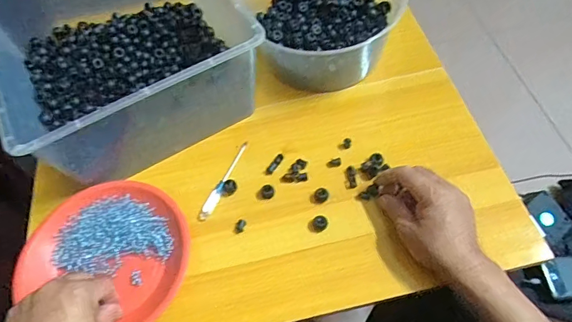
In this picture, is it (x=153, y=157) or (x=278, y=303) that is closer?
(x=278, y=303)

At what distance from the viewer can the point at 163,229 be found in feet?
1.644

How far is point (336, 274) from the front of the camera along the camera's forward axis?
1.555 ft

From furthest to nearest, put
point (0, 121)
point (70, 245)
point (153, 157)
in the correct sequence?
point (153, 157)
point (70, 245)
point (0, 121)

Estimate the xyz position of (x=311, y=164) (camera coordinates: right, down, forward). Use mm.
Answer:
(34, 5, 546)

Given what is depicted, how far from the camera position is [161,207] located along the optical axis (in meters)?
0.507

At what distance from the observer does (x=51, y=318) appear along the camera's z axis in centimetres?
36.6

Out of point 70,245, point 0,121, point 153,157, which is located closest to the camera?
point 0,121

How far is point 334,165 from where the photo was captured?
54.3 centimetres

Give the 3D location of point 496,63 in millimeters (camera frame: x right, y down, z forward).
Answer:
(727, -335, 1441)

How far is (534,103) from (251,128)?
42.38 inches

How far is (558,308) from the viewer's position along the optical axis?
0.687 metres

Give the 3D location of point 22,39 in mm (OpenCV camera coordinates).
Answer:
(-385, -178, 611)

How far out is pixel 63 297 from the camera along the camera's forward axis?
378mm

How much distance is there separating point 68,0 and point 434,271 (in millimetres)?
640

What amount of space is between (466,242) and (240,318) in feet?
0.837

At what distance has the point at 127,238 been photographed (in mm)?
500

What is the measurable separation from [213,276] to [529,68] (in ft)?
4.550

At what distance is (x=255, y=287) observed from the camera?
0.481 m

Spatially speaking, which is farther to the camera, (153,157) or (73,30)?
(73,30)

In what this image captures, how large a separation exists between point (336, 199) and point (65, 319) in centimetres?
30.8

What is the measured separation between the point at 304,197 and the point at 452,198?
0.172 m

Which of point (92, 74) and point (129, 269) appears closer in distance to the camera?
point (129, 269)
